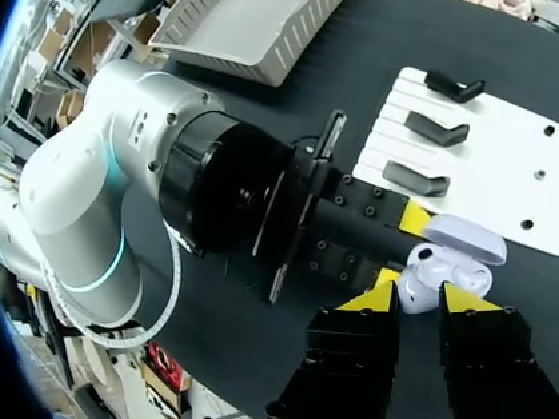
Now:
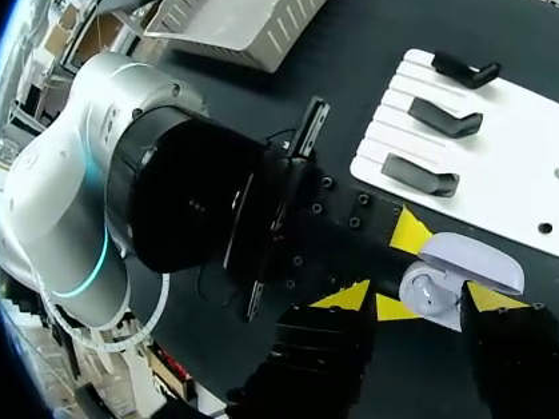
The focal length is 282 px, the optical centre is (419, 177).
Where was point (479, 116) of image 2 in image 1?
[466, 127]
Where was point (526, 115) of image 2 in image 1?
[508, 125]
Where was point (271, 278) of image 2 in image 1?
[296, 261]
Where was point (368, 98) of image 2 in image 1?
[368, 111]
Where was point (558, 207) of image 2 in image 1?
[538, 206]
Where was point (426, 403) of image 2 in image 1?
[425, 391]
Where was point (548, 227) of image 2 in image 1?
[530, 223]
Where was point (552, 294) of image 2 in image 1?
[535, 285]
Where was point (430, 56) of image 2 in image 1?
[423, 74]
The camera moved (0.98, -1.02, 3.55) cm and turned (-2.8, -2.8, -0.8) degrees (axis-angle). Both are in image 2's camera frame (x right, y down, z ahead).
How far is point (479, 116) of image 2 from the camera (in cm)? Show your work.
Same point in image 1: (466, 127)
Lens distortion: small
With the camera's turn undone = (466, 127) rotated by (2.8, 2.8, 0.8) degrees = (482, 113)
Disparity in x = 482 - 479 = 3 px, too small to triangulate
Estimated depth ≈ 24.2 cm
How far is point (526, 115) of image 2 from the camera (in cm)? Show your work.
Same point in image 1: (508, 125)
Lens distortion: too large to triangulate
Estimated depth ≈ 28.0 cm
